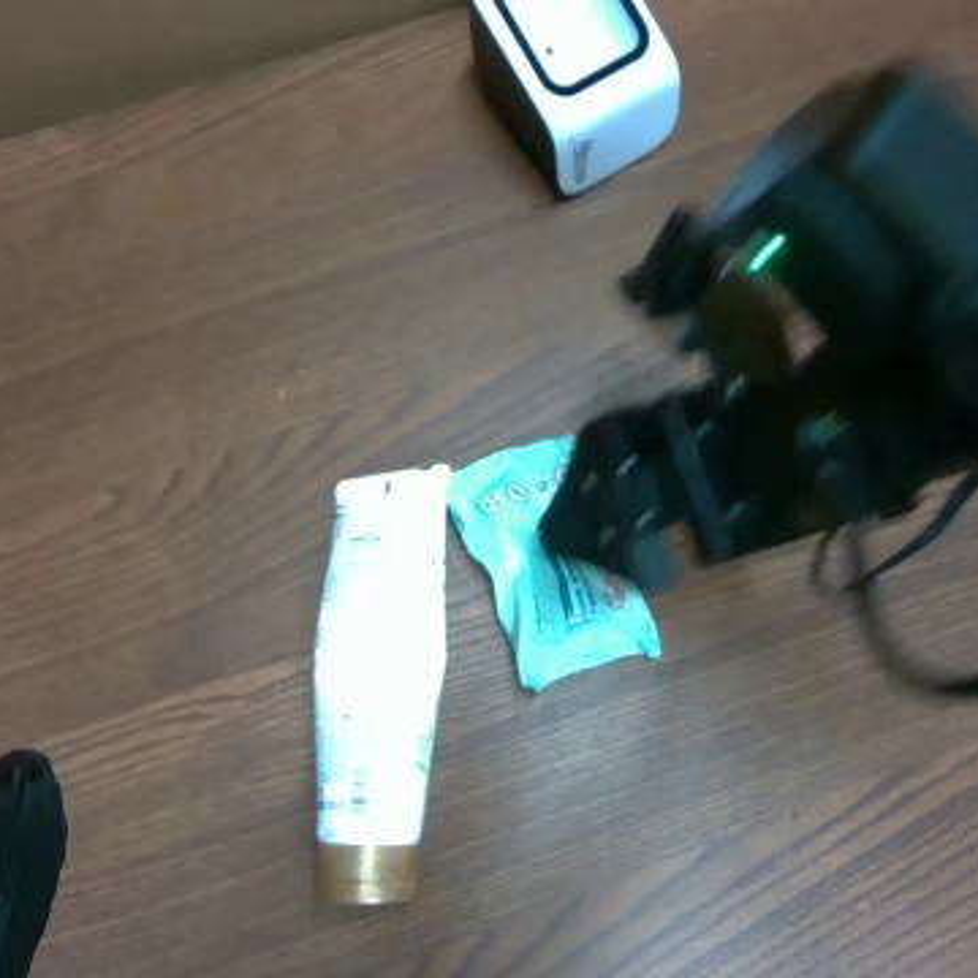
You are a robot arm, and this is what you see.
Would moving the white tube a bit to the right, as the camera sees it, bring it sideways closer to the teal packet seen at (574, 612)? Yes
Passing an item from the spot of the teal packet seen at (574, 612) to the spot of the white tube, which image direction does it move: right or left? Left
